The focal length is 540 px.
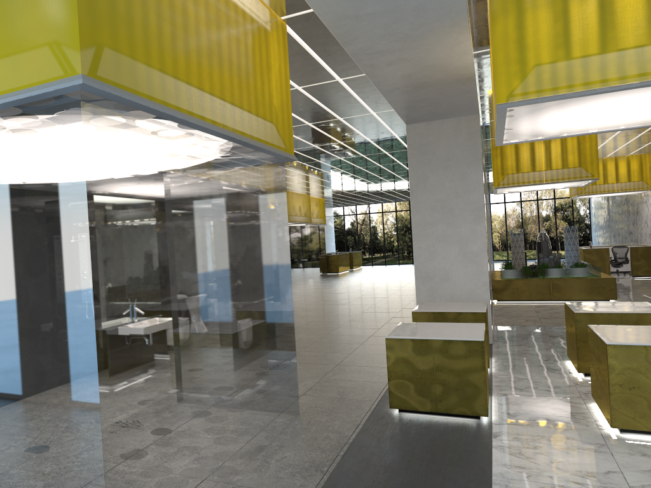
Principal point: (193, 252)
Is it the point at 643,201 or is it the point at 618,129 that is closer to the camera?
the point at 618,129

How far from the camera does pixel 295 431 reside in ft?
24.6

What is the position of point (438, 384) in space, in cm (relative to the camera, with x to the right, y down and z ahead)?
(345, 187, 765)

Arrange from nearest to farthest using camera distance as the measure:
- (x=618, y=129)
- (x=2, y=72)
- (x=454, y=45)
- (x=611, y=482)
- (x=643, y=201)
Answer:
(x=2, y=72) < (x=611, y=482) < (x=454, y=45) < (x=618, y=129) < (x=643, y=201)

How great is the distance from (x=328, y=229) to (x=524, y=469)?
46749mm

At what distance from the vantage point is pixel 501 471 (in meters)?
5.90

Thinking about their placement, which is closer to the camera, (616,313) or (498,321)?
(616,313)

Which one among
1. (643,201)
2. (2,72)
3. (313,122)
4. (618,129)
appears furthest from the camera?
(643,201)

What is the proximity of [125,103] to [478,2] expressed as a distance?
611cm

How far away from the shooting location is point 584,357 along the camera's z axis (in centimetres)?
928

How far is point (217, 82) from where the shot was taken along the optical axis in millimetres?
5988

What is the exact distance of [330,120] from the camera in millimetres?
14863

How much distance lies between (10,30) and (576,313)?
986 centimetres

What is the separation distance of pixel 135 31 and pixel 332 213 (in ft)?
165

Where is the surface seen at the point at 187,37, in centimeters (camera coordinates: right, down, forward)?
(-5, -215, 544)

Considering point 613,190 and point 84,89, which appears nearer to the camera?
point 84,89

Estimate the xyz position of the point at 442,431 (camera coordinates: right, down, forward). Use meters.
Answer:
(3.30, 2.38, 7.22)

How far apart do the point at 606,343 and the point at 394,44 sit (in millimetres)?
4779

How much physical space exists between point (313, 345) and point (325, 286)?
17.8 meters

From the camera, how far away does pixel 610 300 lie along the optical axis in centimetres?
1864

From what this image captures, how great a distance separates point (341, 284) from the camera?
3213 cm

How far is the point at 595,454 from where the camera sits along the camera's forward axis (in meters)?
6.20

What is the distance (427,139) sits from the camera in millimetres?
13168
